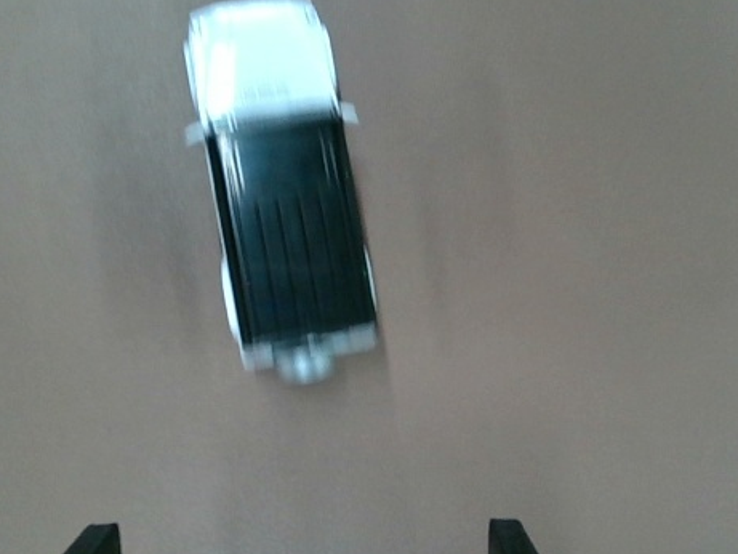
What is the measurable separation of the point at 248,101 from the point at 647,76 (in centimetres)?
17.1

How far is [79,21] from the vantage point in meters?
0.231

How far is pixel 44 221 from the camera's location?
22.6cm

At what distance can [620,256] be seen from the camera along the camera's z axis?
25.9 cm

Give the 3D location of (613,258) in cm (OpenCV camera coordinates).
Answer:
(10.1, -0.7, 25.9)

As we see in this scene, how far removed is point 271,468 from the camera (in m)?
0.236

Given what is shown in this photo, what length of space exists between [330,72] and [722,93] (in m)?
0.175

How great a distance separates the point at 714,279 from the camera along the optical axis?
0.870ft

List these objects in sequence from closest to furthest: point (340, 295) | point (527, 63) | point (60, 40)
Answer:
point (340, 295)
point (60, 40)
point (527, 63)

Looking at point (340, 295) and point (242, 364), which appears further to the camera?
point (242, 364)

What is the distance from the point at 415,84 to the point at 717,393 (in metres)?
0.181

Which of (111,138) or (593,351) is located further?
(593,351)

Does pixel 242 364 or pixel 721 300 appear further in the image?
pixel 721 300

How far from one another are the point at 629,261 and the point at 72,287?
22.1cm

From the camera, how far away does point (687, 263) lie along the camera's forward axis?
0.264 metres

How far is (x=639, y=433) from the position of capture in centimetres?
25.8

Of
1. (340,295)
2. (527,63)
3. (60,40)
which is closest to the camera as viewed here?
(340,295)

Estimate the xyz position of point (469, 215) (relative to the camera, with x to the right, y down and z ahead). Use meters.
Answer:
(0.040, -0.024, 0.251)

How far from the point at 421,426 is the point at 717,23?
0.690 feet

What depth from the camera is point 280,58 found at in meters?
0.197

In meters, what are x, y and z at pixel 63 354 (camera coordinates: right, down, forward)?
(-0.114, 0.029, 0.226)

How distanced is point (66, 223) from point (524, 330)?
0.597ft

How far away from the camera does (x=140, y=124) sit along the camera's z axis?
0.233 meters
